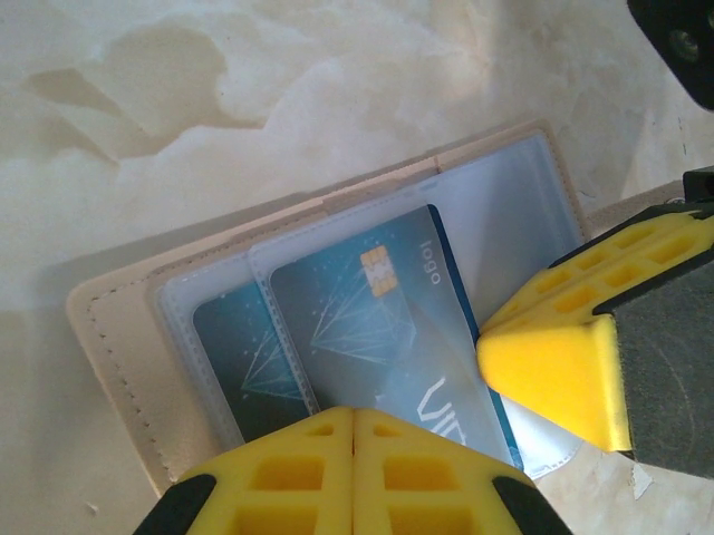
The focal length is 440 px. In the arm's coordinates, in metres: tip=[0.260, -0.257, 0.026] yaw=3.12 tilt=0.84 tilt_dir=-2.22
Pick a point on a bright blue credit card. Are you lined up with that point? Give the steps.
Bright blue credit card: pixel (367, 323)
Going straight down, the gripper lands at: (322, 423)
Gap right in the picture ≈ 0.007 m
Gap up in the picture ≈ 0.024 m
Picture right, in the arm's axes = (cos(yaw), sin(yaw)) = (cos(3.12), sin(3.12)) = (-1.000, 0.022)
Picture up, in the arm's axes = (-sin(yaw), cos(yaw)) = (-0.022, -1.000)
Move = gap right × picture right + gap up × picture up = 0.007 × (-1.000, 0.022) + 0.024 × (-0.022, -1.000) = (-0.008, -0.024) m
Target = tip + move = (0.260, -0.257) + (-0.008, -0.024) = (0.252, -0.281) m
Distance to move = √((-0.008)² + (-0.024)²) = 0.025 m
Lined up (within 0.02 m)? 0.025 ≥ 0.02, so no
